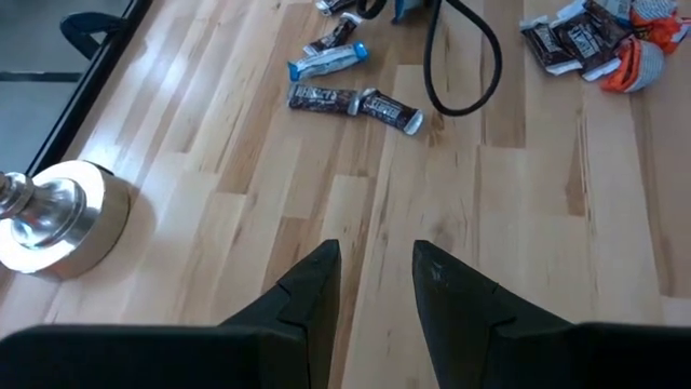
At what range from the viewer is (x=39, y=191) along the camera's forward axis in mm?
338

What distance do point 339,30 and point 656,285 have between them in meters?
0.39

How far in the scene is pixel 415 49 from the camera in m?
0.40

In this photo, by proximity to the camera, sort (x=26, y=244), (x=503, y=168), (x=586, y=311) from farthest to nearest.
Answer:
(x=26, y=244) → (x=503, y=168) → (x=586, y=311)

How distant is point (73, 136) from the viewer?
17.95 inches

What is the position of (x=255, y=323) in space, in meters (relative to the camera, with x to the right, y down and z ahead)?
(-0.016, 0.021, 0.059)

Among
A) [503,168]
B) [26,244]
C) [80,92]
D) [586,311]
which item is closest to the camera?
[586,311]

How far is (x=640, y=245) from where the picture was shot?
26.8cm

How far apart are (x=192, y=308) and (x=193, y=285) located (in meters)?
0.02

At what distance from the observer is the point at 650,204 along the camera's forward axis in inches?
10.96

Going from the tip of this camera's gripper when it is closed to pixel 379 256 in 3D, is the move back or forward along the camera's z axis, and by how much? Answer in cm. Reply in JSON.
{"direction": "forward", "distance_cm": 19.7}

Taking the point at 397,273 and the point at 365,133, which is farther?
the point at 365,133

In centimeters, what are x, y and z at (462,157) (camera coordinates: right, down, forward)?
(10.9, -3.8, 33.0)

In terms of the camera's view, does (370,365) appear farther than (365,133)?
No

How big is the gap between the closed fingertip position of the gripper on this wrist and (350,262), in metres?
0.20

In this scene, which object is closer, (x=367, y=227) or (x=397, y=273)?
(x=397, y=273)

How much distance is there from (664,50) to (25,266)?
63.8 centimetres

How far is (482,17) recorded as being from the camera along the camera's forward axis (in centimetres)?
40.0

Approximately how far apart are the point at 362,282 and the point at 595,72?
298 millimetres

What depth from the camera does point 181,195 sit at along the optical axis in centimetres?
38.0

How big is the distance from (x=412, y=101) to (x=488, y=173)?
0.11 meters

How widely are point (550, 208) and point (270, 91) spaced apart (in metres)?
0.32

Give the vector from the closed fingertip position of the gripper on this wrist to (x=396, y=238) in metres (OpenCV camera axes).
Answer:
(0.033, 0.017, 0.201)

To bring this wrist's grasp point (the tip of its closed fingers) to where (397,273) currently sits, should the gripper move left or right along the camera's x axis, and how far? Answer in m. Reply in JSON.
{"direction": "right", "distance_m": 0.032}

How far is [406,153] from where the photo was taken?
344mm

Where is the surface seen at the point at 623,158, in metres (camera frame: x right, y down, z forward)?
(0.238, -0.034, 0.299)

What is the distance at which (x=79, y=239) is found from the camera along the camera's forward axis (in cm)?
34.2
